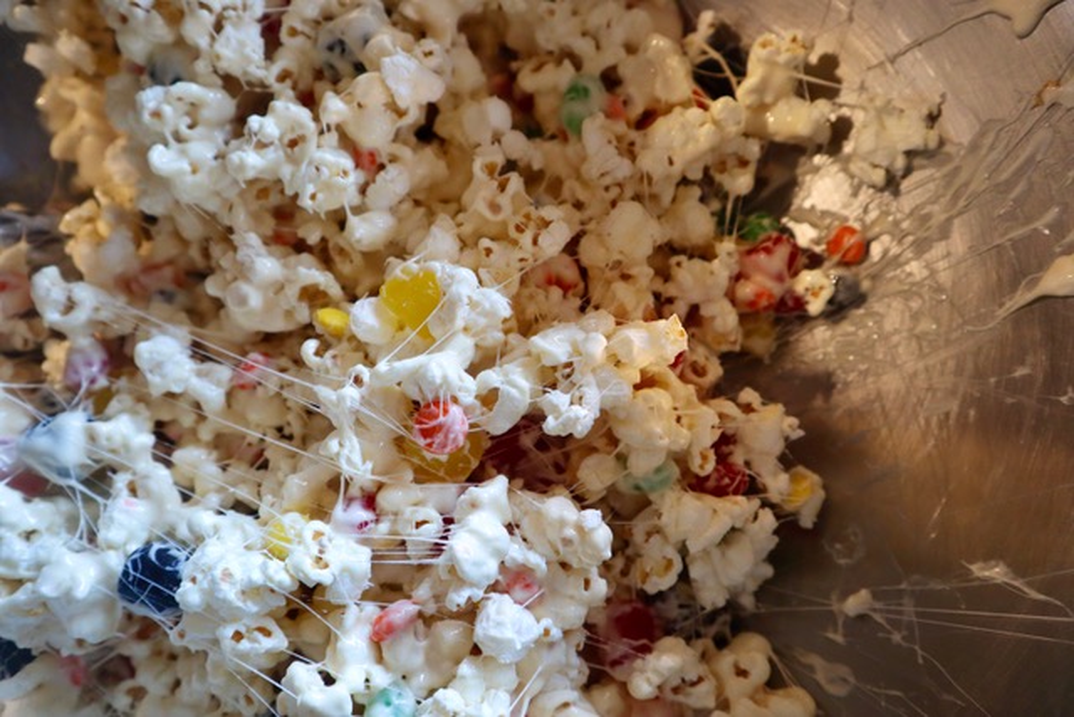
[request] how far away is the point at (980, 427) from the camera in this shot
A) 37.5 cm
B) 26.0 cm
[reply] A
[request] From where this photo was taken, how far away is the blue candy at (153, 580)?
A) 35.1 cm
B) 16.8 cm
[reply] A
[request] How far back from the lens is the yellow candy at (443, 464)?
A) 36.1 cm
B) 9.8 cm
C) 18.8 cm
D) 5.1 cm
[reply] A
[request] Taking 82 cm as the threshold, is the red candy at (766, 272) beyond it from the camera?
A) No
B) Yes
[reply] A
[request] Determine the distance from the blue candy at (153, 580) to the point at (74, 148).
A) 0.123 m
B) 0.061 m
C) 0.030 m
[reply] A
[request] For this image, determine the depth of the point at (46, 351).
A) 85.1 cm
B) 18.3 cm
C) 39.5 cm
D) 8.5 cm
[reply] C
